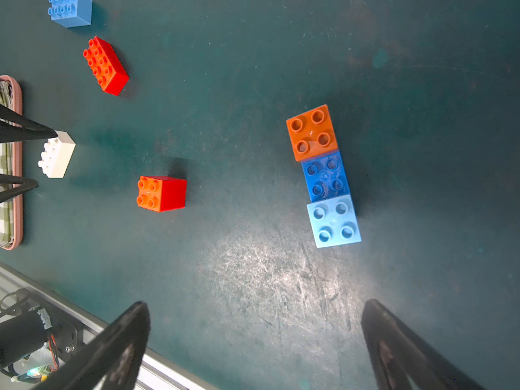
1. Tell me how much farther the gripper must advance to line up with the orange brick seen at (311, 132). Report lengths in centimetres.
10.3 cm
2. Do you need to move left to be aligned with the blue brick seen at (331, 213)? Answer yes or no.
No
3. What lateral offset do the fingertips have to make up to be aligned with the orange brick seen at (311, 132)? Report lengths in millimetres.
47 mm right
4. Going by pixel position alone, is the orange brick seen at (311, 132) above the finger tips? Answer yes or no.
Yes
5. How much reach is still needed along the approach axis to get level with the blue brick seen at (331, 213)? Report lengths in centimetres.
7.6 cm
